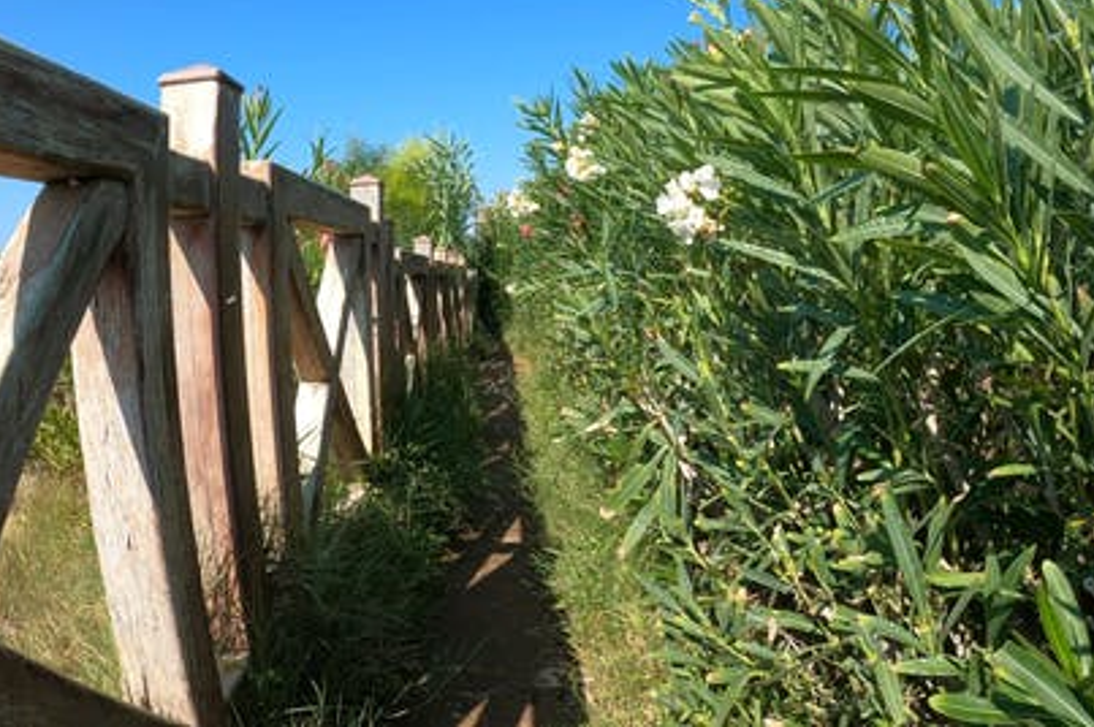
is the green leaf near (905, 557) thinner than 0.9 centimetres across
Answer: no
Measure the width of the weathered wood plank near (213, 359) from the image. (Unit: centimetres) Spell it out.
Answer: ten centimetres
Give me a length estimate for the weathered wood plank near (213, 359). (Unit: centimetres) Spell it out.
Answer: ninety-four centimetres
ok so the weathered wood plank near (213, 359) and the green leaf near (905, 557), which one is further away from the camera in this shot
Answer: the weathered wood plank
